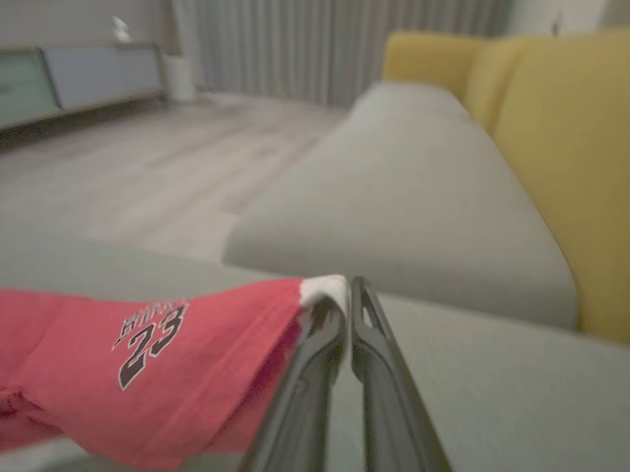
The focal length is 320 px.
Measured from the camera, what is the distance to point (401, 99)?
5.079 ft

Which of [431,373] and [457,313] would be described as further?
[457,313]

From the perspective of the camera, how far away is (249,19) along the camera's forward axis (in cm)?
333.9

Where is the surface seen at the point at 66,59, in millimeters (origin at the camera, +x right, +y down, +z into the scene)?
(-1411, -1005, 1984)

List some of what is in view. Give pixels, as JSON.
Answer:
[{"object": "red garment", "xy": [21, 341]}]

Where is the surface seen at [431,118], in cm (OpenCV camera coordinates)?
(42.6, -42.9, 118.1)

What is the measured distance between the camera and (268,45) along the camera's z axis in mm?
3390

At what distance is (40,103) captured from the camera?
6.237 ft

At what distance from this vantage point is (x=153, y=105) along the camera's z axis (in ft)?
9.632

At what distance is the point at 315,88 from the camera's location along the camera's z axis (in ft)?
11.238

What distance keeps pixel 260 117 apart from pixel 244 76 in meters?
1.147

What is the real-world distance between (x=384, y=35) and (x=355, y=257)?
126.94 inches

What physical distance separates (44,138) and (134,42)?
3.011ft

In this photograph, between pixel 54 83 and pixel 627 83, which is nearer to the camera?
pixel 627 83

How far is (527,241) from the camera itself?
0.476 m

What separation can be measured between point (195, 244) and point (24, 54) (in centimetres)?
162.0

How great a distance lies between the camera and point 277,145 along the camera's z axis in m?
2.091

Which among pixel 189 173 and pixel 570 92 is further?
pixel 189 173
